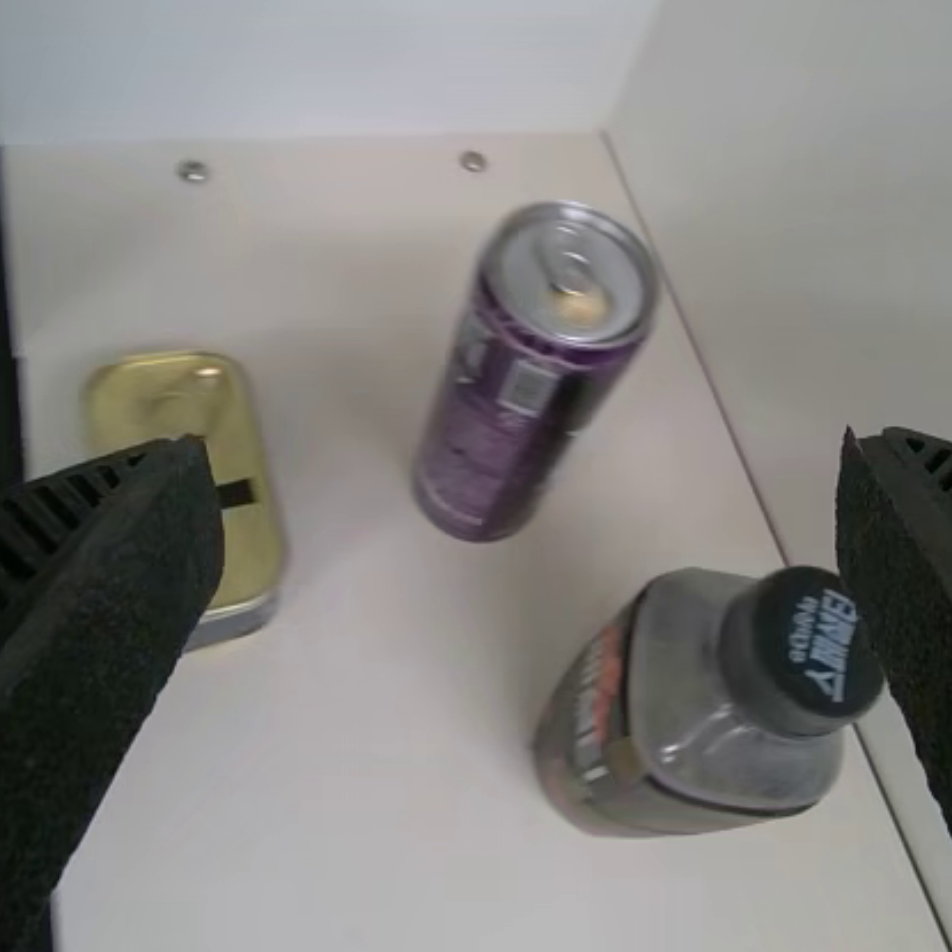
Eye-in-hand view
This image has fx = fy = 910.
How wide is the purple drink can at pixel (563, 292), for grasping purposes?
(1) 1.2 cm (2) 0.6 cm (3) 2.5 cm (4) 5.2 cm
(4)

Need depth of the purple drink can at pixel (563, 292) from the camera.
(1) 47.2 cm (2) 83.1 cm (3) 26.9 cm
(3)

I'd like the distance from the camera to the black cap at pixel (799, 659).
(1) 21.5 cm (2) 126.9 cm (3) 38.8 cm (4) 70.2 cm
(1)

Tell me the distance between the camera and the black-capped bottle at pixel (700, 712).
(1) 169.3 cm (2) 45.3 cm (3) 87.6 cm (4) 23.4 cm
(4)

